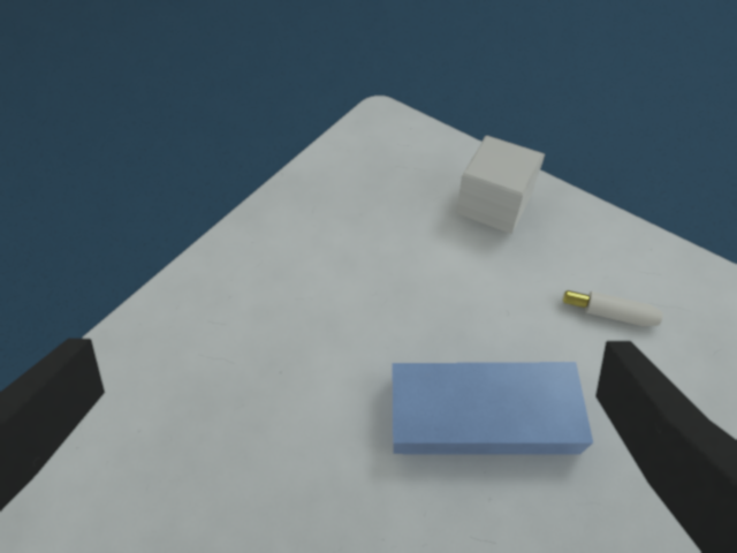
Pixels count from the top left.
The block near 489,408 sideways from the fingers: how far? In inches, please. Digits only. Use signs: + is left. -2.4
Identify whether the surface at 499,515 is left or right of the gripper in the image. right
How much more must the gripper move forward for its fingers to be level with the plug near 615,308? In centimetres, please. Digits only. 17.8
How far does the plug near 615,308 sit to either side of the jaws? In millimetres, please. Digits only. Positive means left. -138
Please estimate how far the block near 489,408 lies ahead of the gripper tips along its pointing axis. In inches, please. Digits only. 4.8
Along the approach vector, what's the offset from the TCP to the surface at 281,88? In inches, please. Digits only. 14.6
